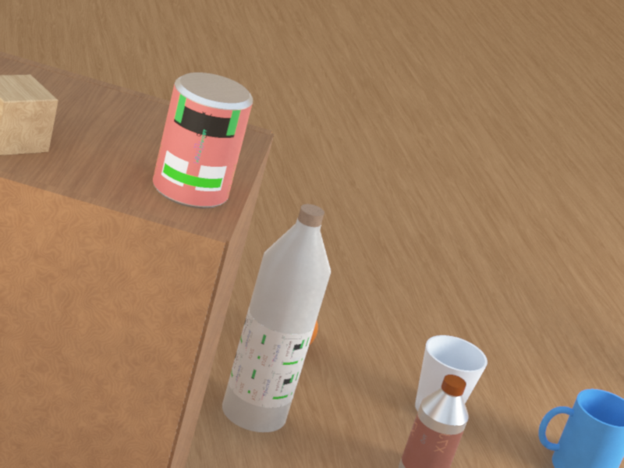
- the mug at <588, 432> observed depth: 6.1 ft.
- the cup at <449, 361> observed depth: 6.5 ft.
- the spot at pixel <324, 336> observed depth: 6.8 ft.
